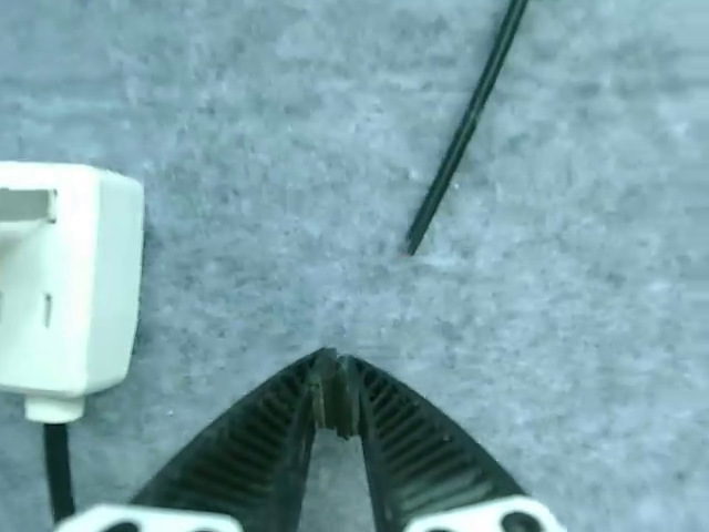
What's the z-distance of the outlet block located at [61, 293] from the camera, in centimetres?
15.2
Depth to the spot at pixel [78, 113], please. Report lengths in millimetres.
178
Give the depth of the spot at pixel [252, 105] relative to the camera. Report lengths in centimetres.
17.2
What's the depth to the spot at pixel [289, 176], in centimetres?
17.2
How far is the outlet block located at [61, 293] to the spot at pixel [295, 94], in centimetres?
9.7
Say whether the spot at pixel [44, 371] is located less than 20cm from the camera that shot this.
Yes
